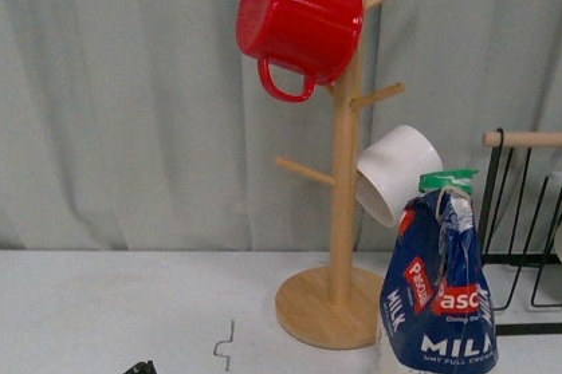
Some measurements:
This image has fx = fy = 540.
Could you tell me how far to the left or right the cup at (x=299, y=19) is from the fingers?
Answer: Maybe 22 millimeters to the left.
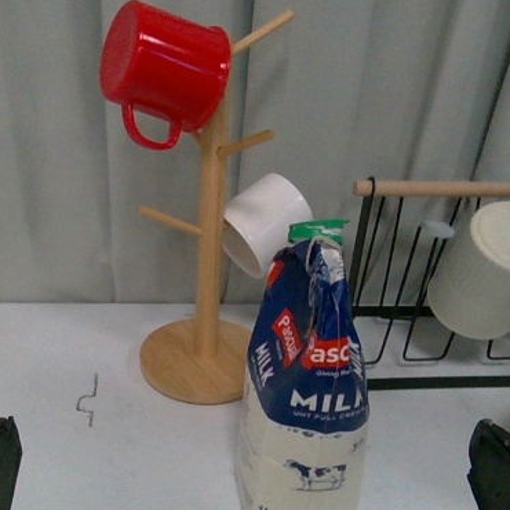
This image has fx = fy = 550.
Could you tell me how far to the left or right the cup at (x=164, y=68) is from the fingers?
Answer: Maybe 22 millimeters to the left.
